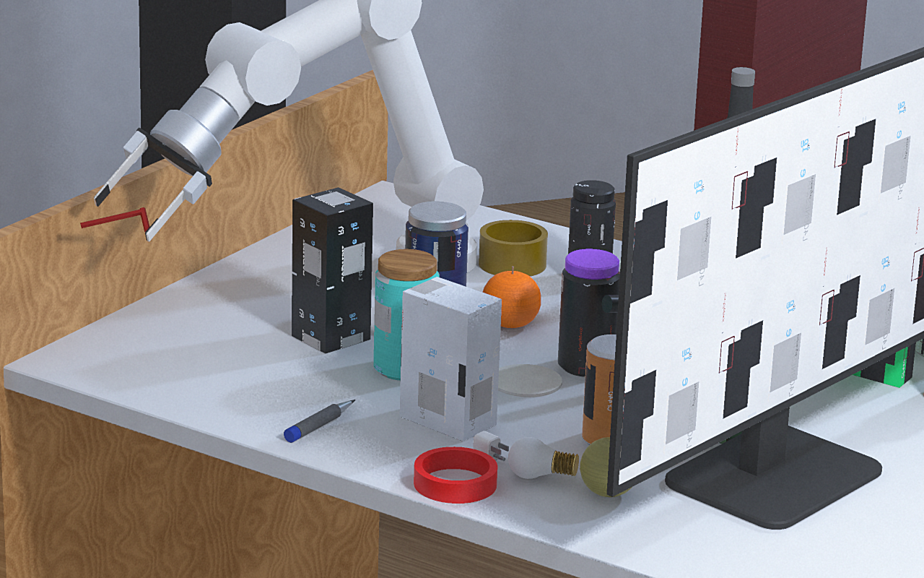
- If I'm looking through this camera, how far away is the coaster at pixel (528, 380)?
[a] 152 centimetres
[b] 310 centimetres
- [b] 310 centimetres
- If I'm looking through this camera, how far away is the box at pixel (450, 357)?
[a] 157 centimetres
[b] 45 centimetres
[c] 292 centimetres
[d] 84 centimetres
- [c] 292 centimetres
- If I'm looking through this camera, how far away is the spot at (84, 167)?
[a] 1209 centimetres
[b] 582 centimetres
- [b] 582 centimetres
